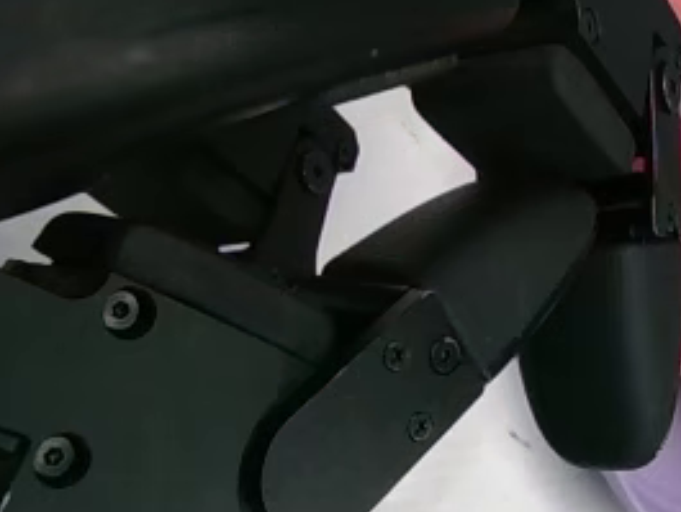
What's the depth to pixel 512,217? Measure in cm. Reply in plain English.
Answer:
Pixel 512,217 is at a depth of 11.9 centimetres.
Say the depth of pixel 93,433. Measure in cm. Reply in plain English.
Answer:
The range from the camera to pixel 93,433 is 8.2 centimetres.
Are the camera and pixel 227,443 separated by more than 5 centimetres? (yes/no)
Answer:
Yes
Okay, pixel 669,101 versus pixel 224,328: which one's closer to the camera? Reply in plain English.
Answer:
Between pixel 669,101 and pixel 224,328, the one closer to the camera is pixel 224,328.
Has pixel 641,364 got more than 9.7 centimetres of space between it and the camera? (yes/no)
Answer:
Yes
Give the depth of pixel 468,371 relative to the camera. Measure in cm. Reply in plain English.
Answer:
From where the picture was taken, pixel 468,371 is about 10.6 centimetres away.
